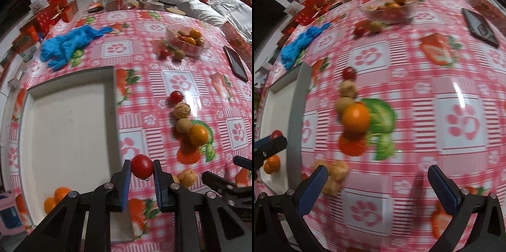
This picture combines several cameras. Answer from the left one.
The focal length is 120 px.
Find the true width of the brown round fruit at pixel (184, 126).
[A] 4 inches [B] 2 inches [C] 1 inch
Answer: C
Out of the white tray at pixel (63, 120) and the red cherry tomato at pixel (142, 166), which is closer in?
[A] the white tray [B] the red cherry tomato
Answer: B
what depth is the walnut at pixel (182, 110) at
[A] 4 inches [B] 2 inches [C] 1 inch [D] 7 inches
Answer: D
